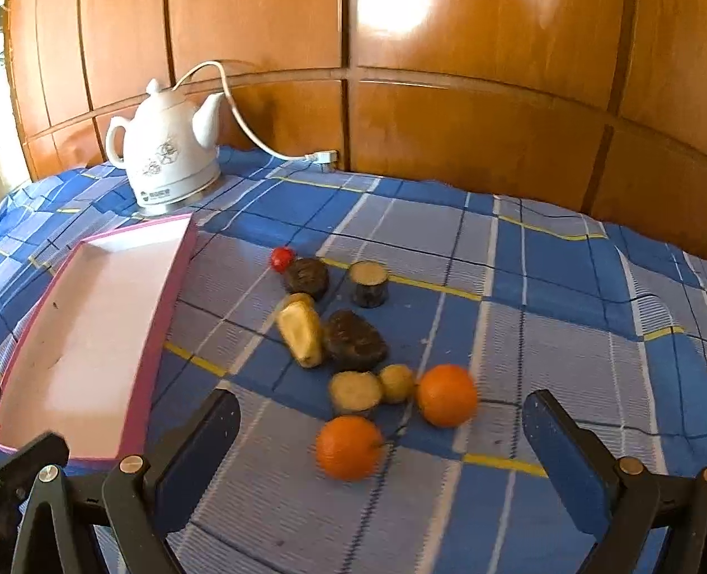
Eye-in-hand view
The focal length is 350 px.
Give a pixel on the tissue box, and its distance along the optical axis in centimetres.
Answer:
no tissue box in this image
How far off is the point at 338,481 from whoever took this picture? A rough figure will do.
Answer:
18 cm
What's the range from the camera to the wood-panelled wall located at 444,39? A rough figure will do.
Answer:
35 cm
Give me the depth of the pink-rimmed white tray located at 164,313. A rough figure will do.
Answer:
27 cm
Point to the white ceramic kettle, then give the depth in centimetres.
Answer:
170,153, 40 cm
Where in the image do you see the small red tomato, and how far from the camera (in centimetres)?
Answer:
282,258, 32 cm
